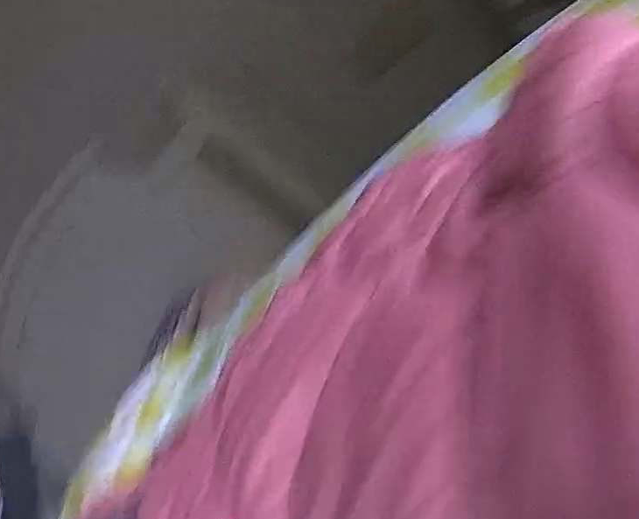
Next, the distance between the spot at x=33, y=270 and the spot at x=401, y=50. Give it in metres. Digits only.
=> 1.22
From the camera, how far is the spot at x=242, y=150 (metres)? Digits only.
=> 1.33
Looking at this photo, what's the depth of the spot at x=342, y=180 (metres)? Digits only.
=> 1.34
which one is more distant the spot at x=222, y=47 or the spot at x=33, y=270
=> spot at x=33, y=270
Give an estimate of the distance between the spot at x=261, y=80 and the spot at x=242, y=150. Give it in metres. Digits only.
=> 0.18
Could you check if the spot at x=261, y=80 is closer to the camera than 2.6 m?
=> yes
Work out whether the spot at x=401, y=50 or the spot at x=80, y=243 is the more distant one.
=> spot at x=80, y=243
